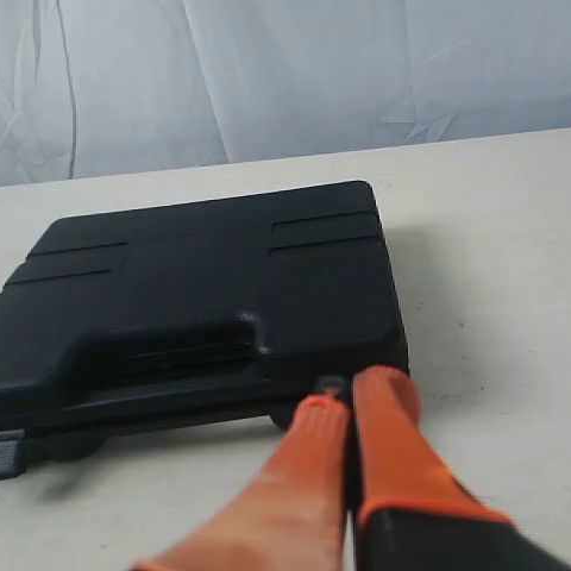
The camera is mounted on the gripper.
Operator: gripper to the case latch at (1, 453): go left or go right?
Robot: left
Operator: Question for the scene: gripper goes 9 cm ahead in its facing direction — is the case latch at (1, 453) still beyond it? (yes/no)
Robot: Yes.
